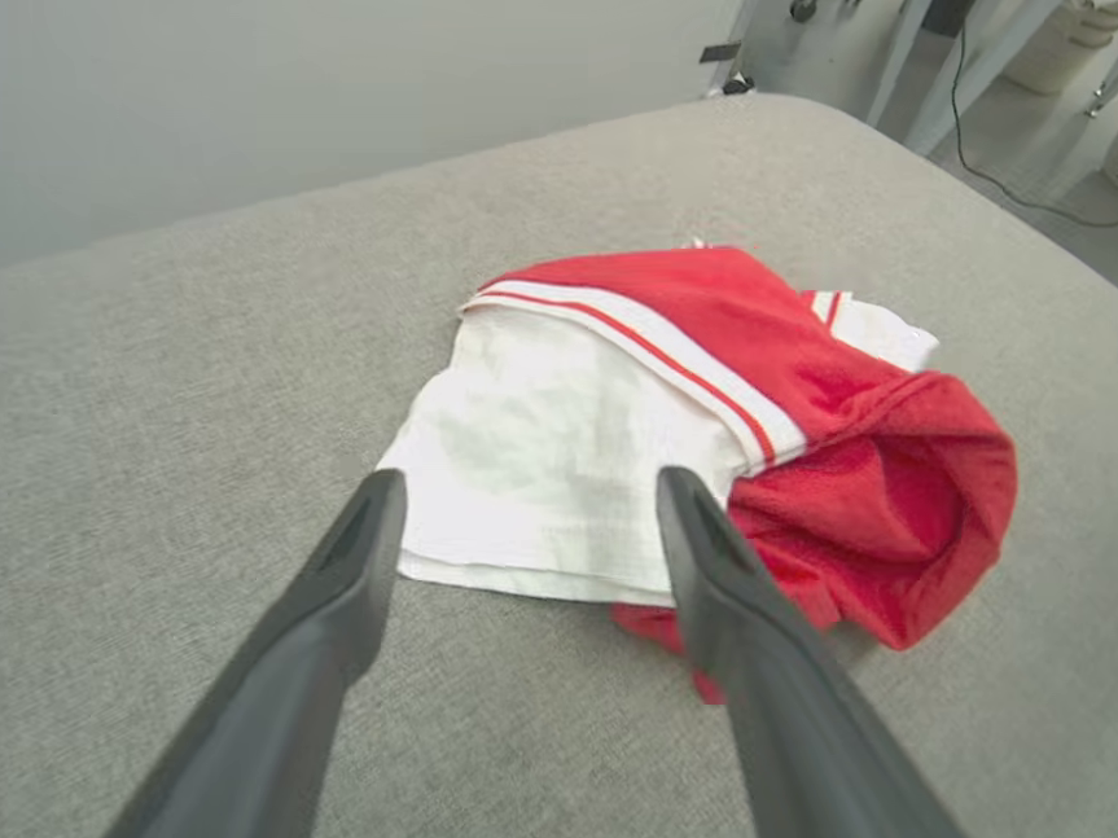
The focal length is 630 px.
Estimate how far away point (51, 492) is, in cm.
20.6
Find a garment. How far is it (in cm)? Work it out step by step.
Pixel: (645, 360)
Edge pixels: (437, 375), (1004, 531)
Span in pixels = √((1004 − 437)² + (531 − 375)²) = 588 px
Actual span ≈ 18.7 cm
Distance = focal length × actual span / span in pixels = 630 × 18.7 / 588 = 20.0 cm
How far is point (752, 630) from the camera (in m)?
0.072
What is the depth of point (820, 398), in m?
0.184
